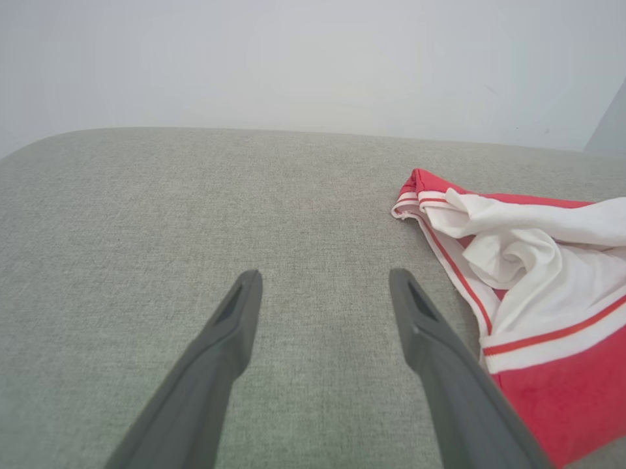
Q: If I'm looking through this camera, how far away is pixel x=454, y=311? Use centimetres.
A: It's 17.9 centimetres away.
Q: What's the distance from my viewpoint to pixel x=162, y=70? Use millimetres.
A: I'd say 499 millimetres.
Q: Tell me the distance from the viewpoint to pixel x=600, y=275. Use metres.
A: Somewhere near 0.170 metres.
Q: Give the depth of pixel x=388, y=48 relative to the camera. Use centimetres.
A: I'd say 48.9 centimetres.
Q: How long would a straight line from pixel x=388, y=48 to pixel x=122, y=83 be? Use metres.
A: My estimate is 0.428 metres.
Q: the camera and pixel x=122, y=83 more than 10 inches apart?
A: Yes
